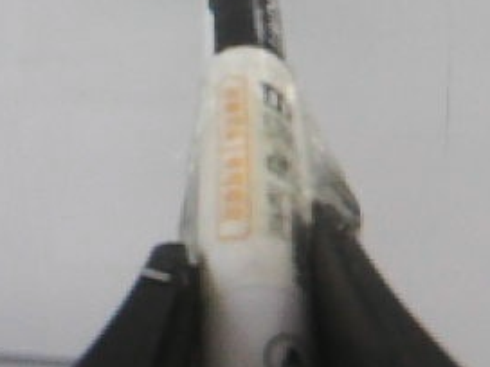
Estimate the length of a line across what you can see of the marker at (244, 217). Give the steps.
Physical span ≈ 1.8 cm
Endpoints: (182, 220), (310, 214)
Span in the image = √((310 − 182)² + (220 − 214)²) = 128 px
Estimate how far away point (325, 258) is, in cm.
10.6
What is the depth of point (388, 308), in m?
0.092
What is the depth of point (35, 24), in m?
0.363
